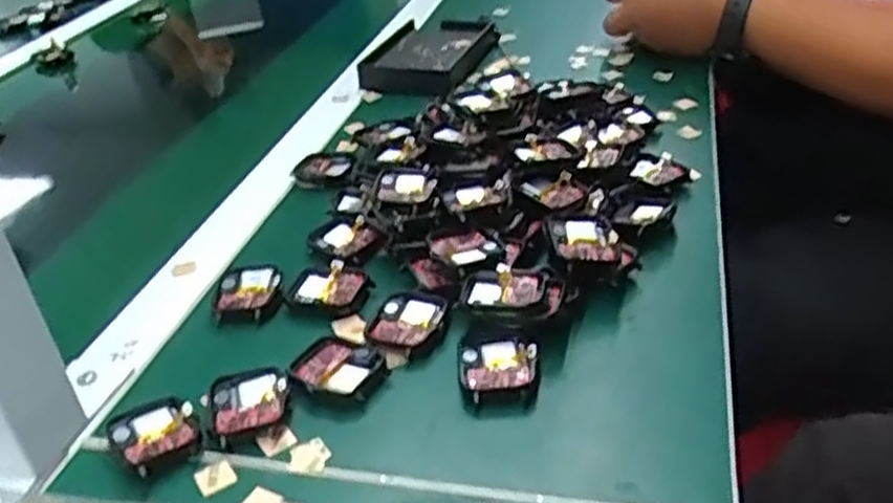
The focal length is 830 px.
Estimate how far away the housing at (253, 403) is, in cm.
40.7
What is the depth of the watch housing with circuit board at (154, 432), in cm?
39.4
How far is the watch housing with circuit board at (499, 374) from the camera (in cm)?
40.8
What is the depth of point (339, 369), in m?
0.418
